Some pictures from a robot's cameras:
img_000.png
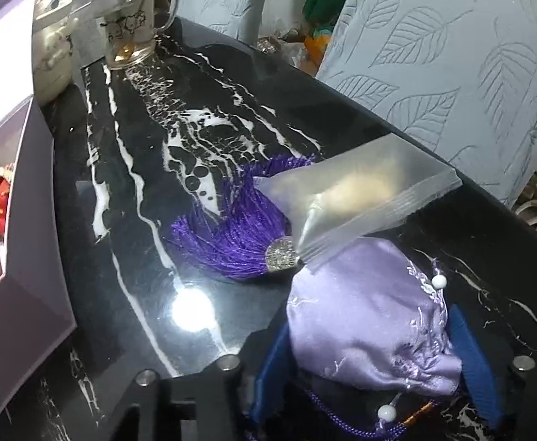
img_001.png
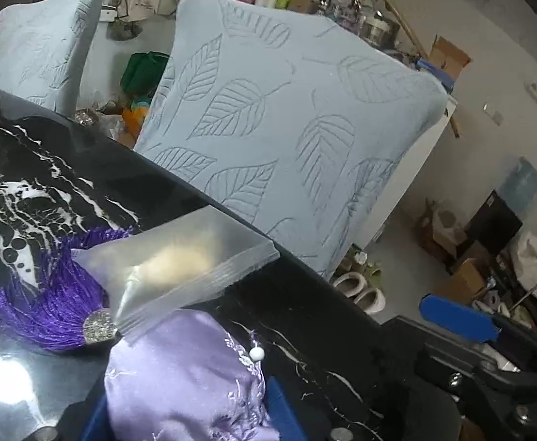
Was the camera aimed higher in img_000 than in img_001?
No
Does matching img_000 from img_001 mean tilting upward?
No
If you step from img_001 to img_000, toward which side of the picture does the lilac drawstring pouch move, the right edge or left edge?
Right edge
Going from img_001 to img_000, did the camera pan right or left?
Left
